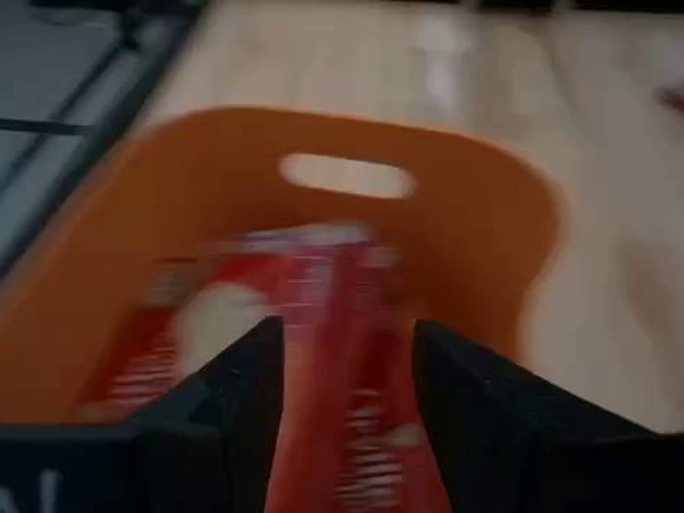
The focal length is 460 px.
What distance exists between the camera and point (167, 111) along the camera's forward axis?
1.331 ft

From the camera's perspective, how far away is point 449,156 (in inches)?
8.22

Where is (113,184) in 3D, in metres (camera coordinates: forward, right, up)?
(0.186, -0.095, 0.030)

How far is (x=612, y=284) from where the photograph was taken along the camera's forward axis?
300mm

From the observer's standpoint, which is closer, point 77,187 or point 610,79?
point 77,187

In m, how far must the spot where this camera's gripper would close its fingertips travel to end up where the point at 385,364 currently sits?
0.11

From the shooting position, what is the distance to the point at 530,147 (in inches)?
15.42

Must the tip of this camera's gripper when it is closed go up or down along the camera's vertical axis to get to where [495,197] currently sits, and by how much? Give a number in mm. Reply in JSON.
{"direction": "up", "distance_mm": 46}

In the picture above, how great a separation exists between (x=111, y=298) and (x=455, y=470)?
164 mm

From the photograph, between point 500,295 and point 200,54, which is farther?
point 200,54

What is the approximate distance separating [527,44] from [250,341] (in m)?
0.53

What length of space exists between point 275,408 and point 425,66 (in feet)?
1.49

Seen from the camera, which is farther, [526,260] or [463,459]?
[526,260]

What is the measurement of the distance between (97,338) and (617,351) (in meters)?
0.27

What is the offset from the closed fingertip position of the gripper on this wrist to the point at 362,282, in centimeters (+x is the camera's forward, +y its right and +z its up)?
(10.5, 0.6, 0.8)

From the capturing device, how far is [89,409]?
7.35 inches

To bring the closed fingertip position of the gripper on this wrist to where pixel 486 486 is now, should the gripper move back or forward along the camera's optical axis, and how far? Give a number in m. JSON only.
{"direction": "back", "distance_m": 0.038}

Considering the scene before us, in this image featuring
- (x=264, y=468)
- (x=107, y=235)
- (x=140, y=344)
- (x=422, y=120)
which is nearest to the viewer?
(x=264, y=468)

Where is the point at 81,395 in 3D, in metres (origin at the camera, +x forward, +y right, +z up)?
(0.183, -0.108, -0.057)

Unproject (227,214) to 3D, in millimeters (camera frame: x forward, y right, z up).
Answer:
(246, -62, 23)

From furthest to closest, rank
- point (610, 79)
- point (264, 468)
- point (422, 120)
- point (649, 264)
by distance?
point (610, 79)
point (422, 120)
point (649, 264)
point (264, 468)

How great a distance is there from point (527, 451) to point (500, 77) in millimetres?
466

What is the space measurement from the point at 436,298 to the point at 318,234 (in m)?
0.07

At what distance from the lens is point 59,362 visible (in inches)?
6.63

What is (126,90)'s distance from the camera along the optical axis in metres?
0.40

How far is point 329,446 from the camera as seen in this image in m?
0.17

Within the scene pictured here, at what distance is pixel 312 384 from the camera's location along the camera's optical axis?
177 mm
